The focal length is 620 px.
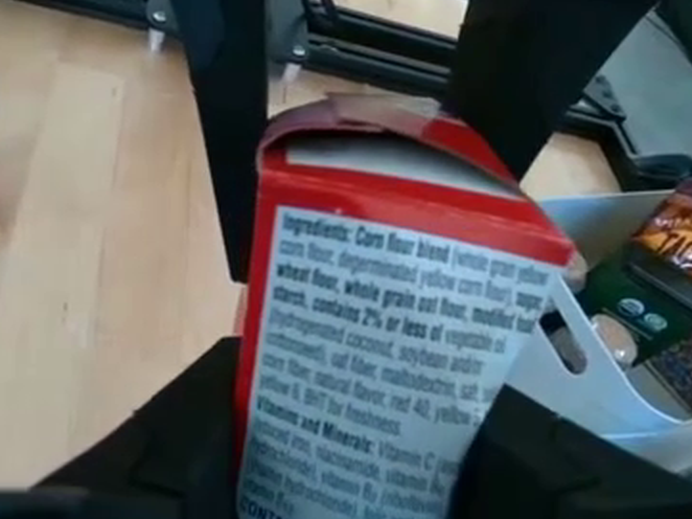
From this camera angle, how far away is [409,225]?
0.071 metres

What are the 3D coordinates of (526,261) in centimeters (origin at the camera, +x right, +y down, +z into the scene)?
(2.0, 0.0, 7.2)

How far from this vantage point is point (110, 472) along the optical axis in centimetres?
5.9

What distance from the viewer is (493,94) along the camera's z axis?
0.328ft

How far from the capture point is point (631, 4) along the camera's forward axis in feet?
0.308

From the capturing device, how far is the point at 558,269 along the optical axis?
7.3cm

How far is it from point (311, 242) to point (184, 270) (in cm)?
29.0

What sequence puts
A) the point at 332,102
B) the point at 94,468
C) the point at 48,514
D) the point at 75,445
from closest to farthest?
the point at 48,514
the point at 94,468
the point at 332,102
the point at 75,445

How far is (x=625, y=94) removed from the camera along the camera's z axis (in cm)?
268.4

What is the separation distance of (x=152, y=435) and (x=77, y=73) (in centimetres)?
40.1

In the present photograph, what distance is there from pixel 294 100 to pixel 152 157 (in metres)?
0.134

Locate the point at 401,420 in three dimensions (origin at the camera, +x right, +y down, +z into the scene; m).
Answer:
(0.006, 0.019, 0.076)

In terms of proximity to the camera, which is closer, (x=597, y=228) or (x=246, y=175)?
(x=246, y=175)

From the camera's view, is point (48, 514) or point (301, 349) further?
point (301, 349)

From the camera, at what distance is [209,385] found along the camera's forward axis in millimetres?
83

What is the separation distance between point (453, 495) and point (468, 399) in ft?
0.048

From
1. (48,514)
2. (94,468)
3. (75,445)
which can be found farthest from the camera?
(75,445)

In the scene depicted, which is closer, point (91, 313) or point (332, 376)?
point (332, 376)

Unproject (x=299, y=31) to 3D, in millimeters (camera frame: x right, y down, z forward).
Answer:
(-37, -177, 482)

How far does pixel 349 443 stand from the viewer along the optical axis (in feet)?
0.256

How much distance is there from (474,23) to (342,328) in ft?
0.232

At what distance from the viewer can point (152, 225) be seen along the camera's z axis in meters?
0.358
